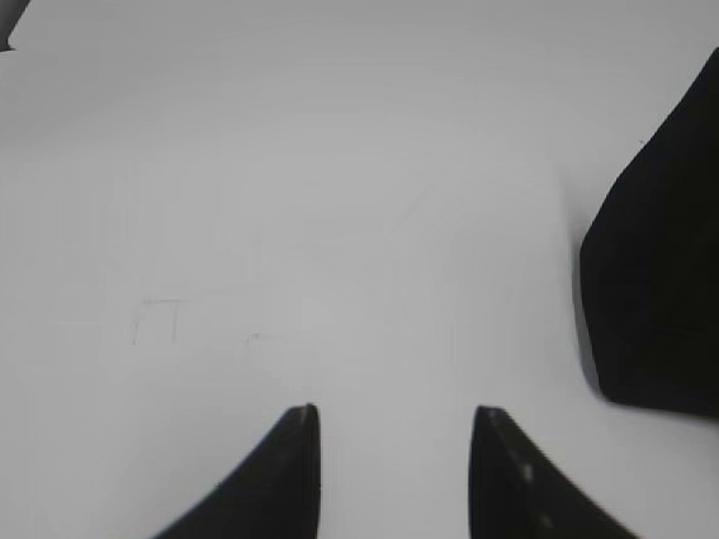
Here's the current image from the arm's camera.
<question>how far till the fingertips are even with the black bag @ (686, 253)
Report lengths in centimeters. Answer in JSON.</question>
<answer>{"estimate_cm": 23.8}</answer>
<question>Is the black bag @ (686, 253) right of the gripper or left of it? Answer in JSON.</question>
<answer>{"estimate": "right"}</answer>
